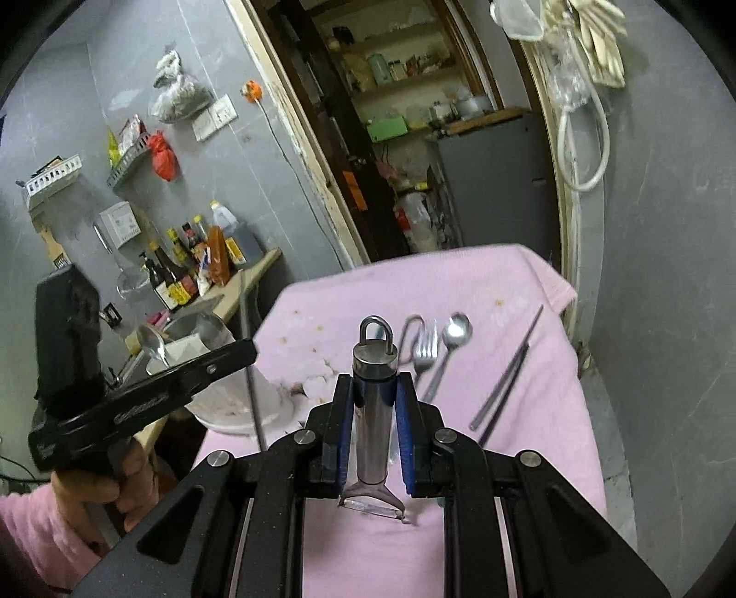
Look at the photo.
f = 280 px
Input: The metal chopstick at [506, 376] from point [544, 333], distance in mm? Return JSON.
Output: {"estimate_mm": 74}
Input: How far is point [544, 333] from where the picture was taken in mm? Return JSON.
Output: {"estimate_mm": 277}
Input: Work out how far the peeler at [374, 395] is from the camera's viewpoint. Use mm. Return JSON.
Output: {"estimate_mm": 112}
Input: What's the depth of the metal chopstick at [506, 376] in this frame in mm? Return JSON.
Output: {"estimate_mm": 261}
